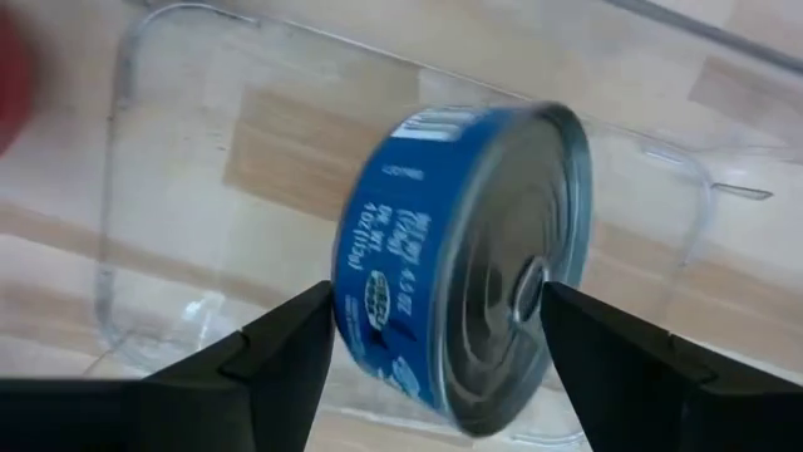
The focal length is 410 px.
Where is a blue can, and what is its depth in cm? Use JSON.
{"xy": [467, 220], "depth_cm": 8.3}
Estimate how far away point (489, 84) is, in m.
0.144
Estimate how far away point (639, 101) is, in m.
0.149
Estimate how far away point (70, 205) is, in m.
0.147
